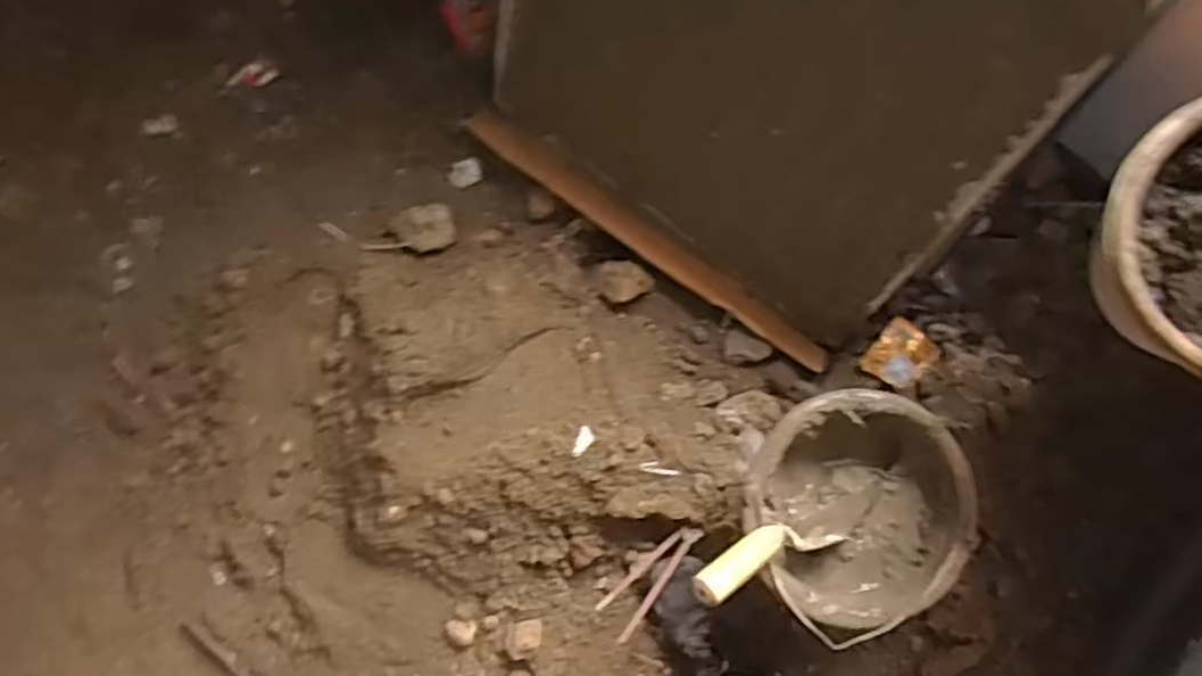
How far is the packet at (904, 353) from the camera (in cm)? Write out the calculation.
Endpoints: (921, 330), (880, 382)
Physical span: about 8.8 cm
Span in the image = sqrt((921 - 880)^2 + (382 - 330)^2) = 66 px
Focal length: about 840 px
Distance from the camera = focal length * physical span / span in the image = 840 * 8.8 / 66 = 112.0 cm
